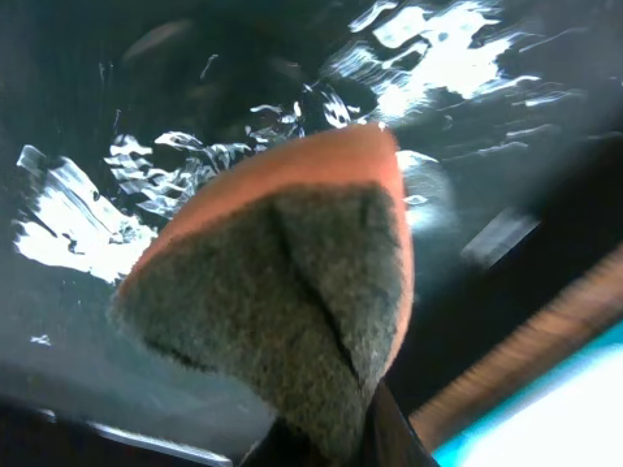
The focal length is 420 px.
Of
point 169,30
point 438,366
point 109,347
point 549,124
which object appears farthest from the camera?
point 438,366

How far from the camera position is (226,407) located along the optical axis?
199 mm

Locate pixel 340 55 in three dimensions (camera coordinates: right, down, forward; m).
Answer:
(0.008, -0.050, 0.119)

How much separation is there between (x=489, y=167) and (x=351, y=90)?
56 mm

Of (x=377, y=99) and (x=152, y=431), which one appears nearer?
(x=377, y=99)

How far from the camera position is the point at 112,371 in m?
0.179

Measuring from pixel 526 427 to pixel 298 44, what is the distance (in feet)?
0.727

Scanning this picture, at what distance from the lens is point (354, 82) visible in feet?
0.404

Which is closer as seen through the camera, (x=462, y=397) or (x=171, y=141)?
(x=171, y=141)

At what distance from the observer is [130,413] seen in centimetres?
19.4

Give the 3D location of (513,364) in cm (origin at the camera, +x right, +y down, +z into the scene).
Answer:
(10.1, 6.6, 20.5)

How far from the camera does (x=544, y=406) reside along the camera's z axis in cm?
21.2

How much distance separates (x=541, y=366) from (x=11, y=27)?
0.801 ft

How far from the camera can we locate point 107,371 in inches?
7.03

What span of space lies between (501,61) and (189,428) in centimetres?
20.2

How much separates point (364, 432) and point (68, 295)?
5.27 inches

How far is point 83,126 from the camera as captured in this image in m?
0.125

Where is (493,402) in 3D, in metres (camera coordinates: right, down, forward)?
(0.096, 0.089, 0.215)

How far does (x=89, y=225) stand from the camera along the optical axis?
0.464ft

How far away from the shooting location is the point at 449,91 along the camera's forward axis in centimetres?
12.6

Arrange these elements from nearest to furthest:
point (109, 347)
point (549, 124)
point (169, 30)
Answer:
1. point (169, 30)
2. point (549, 124)
3. point (109, 347)

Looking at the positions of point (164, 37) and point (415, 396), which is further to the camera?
point (415, 396)

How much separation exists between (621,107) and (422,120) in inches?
2.67
